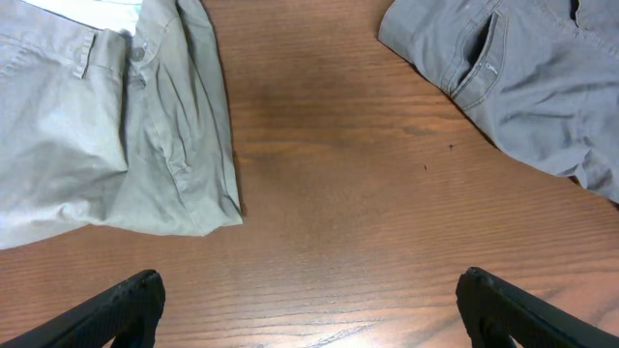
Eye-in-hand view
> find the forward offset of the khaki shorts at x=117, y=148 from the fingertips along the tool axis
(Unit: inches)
8.2 inches
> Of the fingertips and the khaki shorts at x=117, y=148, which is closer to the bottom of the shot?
the fingertips
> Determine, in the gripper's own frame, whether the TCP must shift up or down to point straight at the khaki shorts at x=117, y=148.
down
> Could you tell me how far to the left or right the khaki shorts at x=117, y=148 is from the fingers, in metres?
0.186 metres left
